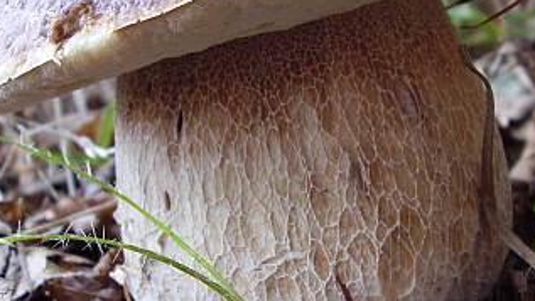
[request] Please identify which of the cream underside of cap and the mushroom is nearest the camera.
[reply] cream underside of cap
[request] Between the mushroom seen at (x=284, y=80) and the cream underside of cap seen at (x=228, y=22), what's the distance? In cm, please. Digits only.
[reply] 3.0
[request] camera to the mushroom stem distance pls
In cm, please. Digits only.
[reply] 19.1
